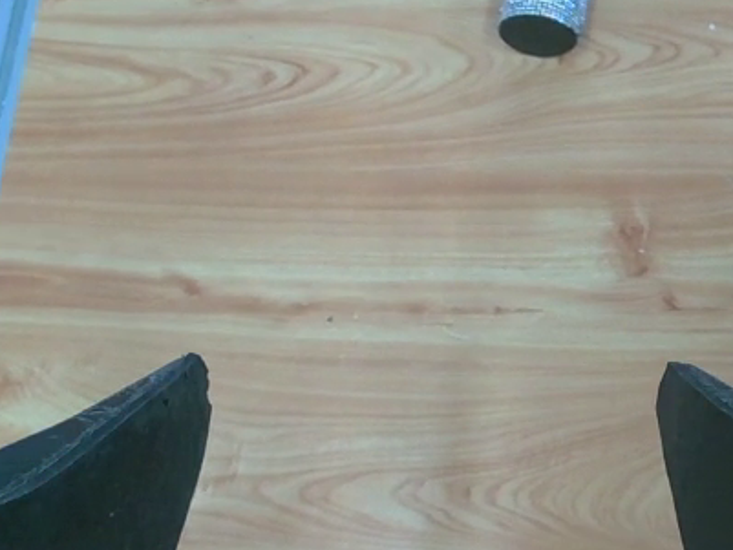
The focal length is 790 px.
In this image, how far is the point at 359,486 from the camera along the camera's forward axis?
347 millimetres

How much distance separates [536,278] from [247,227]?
0.465 ft

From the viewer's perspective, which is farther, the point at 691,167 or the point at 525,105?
the point at 525,105

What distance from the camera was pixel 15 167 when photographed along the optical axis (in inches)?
16.92

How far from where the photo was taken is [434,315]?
361 mm

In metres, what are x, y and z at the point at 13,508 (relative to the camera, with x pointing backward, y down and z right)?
(-0.084, 0.024, -0.036)

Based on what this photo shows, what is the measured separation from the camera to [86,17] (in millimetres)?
447

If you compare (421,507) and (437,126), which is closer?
(421,507)

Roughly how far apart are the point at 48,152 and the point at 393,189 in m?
0.186

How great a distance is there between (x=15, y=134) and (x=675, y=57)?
34.1 centimetres

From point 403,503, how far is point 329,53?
0.739 feet

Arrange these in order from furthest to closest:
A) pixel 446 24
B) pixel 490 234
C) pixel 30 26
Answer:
pixel 30 26 → pixel 446 24 → pixel 490 234

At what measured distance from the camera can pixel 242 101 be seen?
412 mm

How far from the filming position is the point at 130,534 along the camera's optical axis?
113 millimetres

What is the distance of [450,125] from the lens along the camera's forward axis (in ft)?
1.261

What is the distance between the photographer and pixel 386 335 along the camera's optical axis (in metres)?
0.363

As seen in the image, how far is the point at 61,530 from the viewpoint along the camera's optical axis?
94 mm

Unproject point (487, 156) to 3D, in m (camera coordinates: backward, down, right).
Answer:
(-0.376, -0.057, 0.058)

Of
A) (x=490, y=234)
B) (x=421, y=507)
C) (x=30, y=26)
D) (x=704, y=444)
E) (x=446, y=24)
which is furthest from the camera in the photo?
(x=30, y=26)

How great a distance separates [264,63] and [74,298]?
15.2cm

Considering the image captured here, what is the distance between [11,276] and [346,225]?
0.565 ft

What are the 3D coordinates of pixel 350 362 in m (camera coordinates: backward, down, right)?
(-0.363, 0.040, -0.007)
